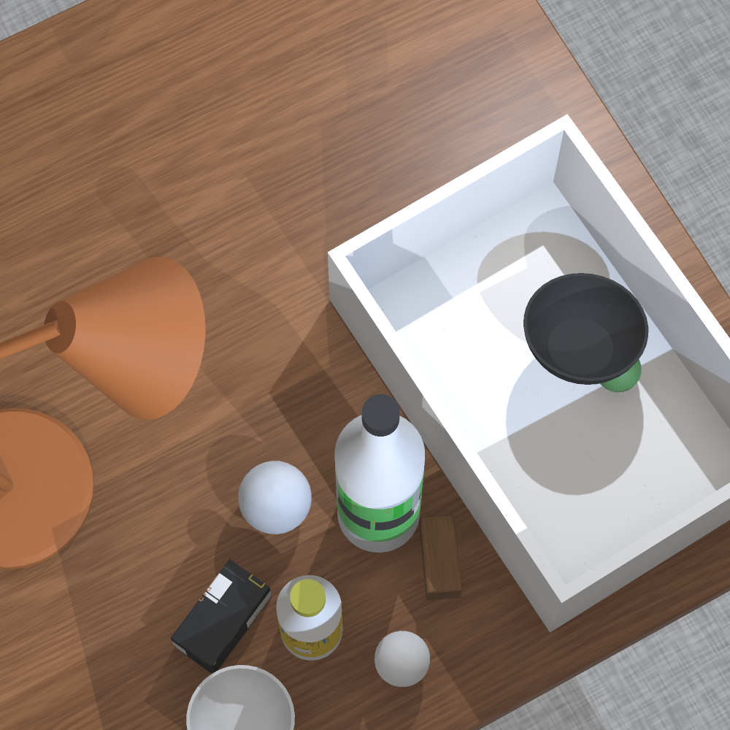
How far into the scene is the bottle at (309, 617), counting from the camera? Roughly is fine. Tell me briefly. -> It's about 1.8 metres away.
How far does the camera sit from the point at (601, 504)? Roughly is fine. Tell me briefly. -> 1.9 metres from the camera.
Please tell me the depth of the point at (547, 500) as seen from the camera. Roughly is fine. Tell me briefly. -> It's 1.9 metres away.
